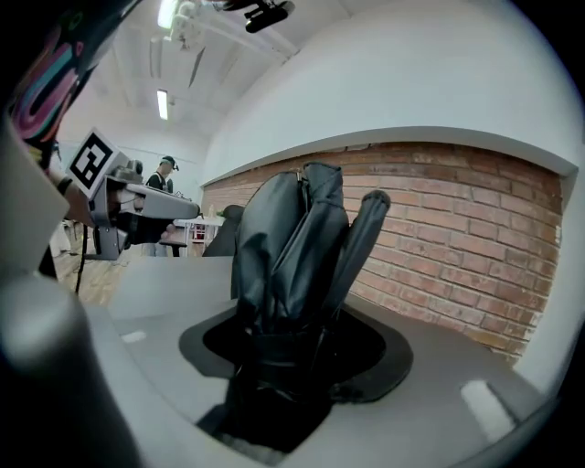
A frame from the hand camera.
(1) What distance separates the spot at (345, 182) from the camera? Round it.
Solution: 63 centimetres.
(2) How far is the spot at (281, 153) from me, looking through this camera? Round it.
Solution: 81 centimetres.
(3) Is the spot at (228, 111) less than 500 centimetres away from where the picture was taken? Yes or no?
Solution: Yes.
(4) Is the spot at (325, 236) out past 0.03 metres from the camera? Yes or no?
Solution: Yes.
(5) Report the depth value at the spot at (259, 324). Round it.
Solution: 8 centimetres.
